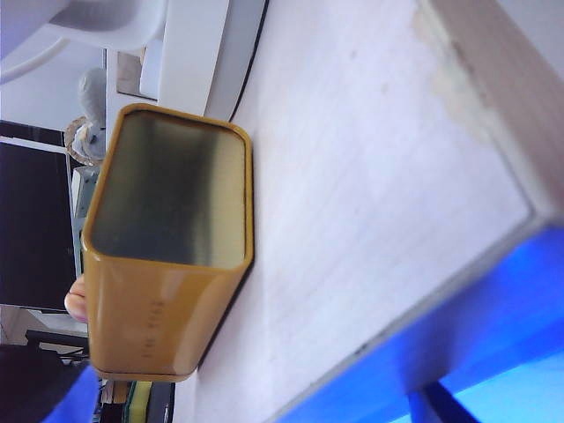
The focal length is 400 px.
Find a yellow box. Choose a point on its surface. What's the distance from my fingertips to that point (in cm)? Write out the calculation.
Where the fingertips would meet: at (249, 366), depth ≈ 9.6 cm
Yellow box: at (167, 233), depth ≈ 14.8 cm
Forward = object depth - fingertip depth = 14.8 - 9.6 = 5.2 cm
Right of the fingertips ≈ -3.5 cm
Down from the fingertips ≈ -2.8 cm
Total distance = sqrt(forward^2 + right^2 + down^2) = sqrt(5.2^2 + (-3.5)^2 + (-2.8)^2) = 6.9 cm
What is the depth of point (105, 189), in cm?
15.0
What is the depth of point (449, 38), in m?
0.062
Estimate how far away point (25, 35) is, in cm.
25.4
